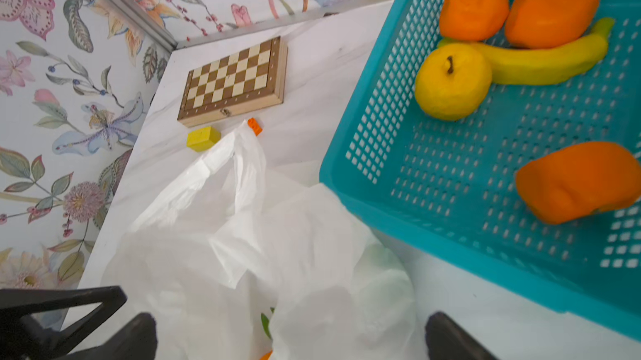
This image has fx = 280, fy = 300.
### If the image is read out row by row starting from the top, is the orange at x=586, y=179 reached after the long yellow banana?
Yes.

### Of left or right, which half of the picture lacks the orange at x=586, y=179?
Left.

